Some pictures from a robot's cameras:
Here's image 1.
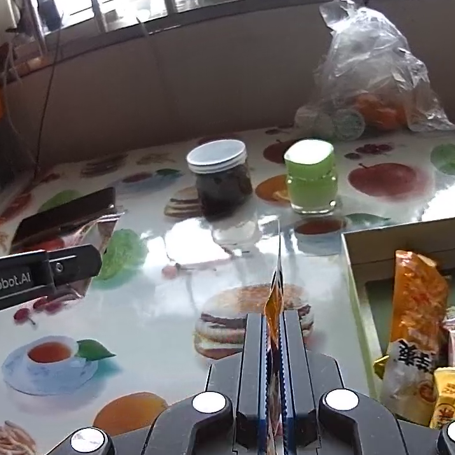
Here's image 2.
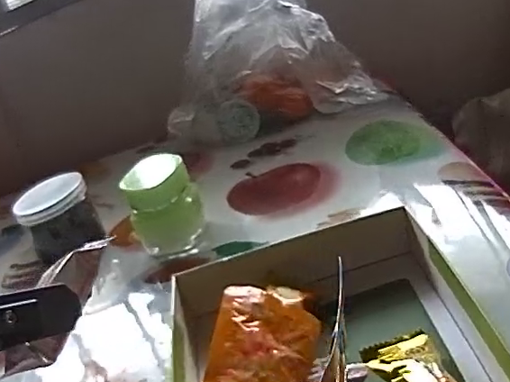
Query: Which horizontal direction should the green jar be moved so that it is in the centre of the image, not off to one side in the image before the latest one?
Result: left
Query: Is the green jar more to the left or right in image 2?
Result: left
